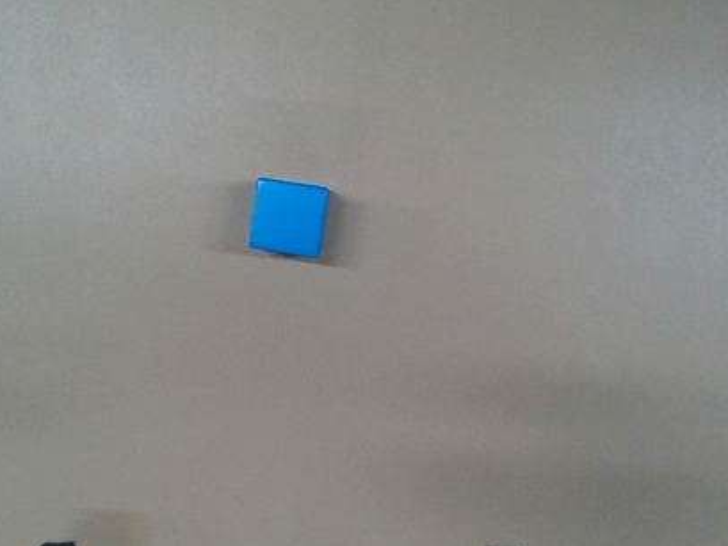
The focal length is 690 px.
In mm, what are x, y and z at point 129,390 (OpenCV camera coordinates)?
(-189, 95, 541)

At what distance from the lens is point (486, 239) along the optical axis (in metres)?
0.538

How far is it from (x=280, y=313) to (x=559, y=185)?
0.236 metres

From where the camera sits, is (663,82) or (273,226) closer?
(273,226)

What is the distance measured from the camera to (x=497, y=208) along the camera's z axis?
1.757ft

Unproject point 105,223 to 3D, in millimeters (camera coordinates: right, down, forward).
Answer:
(-200, -38, 526)

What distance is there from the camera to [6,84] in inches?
20.20

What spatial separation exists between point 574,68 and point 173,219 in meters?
0.322

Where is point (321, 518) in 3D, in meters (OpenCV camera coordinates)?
(-0.036, 0.204, 0.558)

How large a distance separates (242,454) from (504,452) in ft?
0.697

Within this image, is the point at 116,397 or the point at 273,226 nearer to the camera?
the point at 273,226

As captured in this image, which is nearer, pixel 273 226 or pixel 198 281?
pixel 273 226

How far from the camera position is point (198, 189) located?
526 millimetres

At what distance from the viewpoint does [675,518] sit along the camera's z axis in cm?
56.7

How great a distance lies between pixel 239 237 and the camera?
531 mm

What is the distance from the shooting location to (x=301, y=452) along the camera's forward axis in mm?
551

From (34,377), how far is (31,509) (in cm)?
11.4

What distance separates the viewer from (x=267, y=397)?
21.47 inches

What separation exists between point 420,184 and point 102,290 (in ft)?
0.857

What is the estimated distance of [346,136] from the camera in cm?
52.6

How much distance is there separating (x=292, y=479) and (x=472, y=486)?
0.147m
